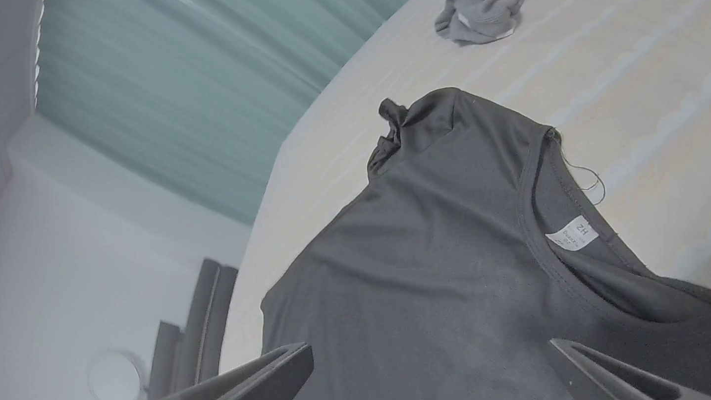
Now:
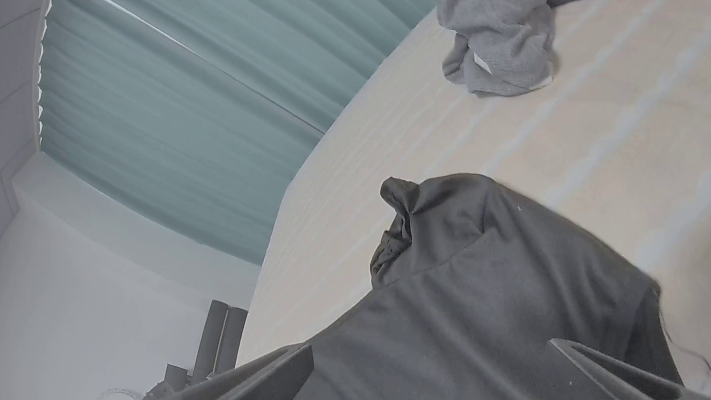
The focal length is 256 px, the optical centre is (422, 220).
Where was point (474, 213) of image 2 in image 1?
[447, 115]
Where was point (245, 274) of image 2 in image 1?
[237, 233]
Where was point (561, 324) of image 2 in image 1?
[498, 165]
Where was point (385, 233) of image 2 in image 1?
[381, 138]
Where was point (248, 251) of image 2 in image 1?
[241, 212]
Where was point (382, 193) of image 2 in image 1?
[380, 111]
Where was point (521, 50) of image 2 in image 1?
[490, 8]
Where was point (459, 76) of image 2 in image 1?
[447, 31]
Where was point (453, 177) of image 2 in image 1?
[434, 93]
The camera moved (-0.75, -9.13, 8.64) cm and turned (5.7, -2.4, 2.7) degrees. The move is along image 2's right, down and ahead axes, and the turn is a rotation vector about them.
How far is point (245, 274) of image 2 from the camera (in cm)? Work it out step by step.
Match in image 1: (237, 233)
Lens distortion: too large to triangulate
Estimated depth: about 211.8 cm
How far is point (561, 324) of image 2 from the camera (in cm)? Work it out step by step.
Match in image 1: (498, 165)
Lens distortion: too large to triangulate
Estimated depth: about 13.4 cm
